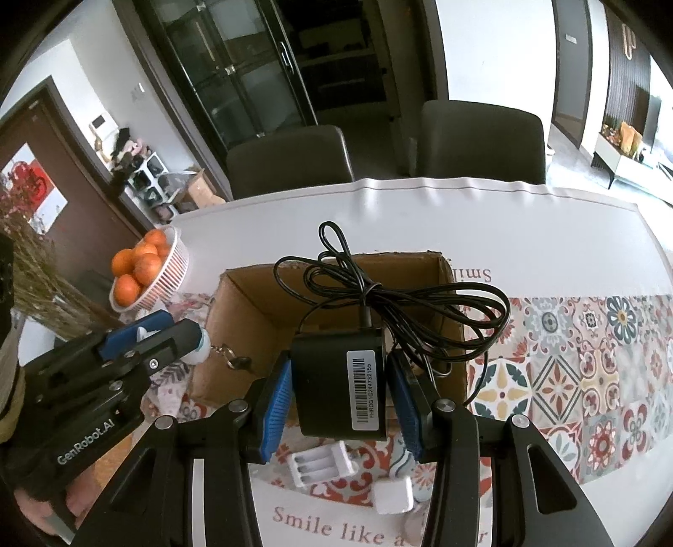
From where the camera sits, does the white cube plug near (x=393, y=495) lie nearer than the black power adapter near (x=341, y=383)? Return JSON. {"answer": false}
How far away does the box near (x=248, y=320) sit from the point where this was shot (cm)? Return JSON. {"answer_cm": 31.1}
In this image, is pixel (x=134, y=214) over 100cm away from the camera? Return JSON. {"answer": true}
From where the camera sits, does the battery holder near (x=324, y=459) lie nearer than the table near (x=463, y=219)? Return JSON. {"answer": true}
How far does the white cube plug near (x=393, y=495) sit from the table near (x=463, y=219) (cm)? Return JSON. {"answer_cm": 44.0}
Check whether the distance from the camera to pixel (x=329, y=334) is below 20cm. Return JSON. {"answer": true}
